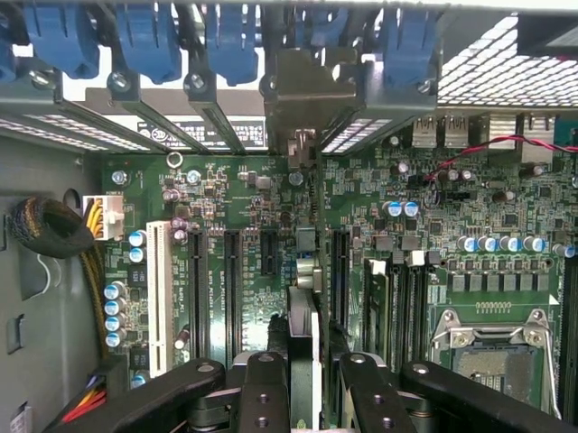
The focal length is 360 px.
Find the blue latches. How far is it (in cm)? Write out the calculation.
Location: (230, 36)
Edges: (206, 46), (253, 43)
Span in the image = √((253 - 206)² + (46 - 43)²) = 47 px
Physical span ≈ 1.1 cm
Distance from the camera = focal length × physical span / span in the image = 360 × 1.1 / 47 = 8.4 cm
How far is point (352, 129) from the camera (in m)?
0.129
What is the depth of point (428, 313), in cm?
21.2
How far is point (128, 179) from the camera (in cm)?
20.1
